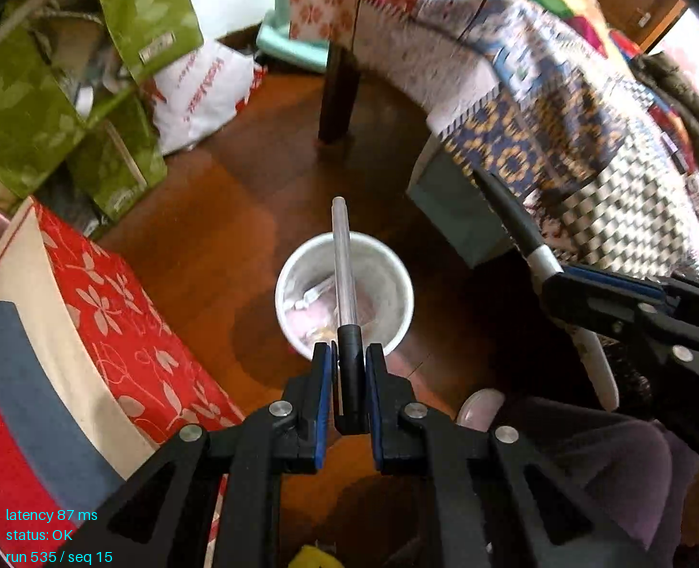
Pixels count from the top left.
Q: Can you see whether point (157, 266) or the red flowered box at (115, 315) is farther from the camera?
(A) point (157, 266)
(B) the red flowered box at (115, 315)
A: (A)
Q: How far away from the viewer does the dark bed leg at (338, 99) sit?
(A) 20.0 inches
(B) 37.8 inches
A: (A)
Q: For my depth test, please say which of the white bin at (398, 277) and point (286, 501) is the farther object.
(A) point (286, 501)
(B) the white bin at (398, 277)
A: (A)
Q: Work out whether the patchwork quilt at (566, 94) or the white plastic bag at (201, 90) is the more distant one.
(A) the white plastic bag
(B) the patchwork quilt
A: (A)
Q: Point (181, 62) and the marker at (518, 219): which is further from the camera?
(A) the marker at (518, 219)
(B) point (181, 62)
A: (B)
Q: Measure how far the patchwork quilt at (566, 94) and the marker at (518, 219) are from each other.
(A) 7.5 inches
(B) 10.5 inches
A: (B)
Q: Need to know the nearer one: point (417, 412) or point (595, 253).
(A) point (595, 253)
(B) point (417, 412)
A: (B)
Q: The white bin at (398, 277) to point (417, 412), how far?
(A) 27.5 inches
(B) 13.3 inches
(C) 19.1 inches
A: (B)
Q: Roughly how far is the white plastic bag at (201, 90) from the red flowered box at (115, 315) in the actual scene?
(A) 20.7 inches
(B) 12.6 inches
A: (A)
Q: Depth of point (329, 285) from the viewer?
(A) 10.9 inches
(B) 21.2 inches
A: (B)
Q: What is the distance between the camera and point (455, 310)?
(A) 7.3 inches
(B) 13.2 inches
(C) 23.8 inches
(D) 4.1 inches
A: (C)
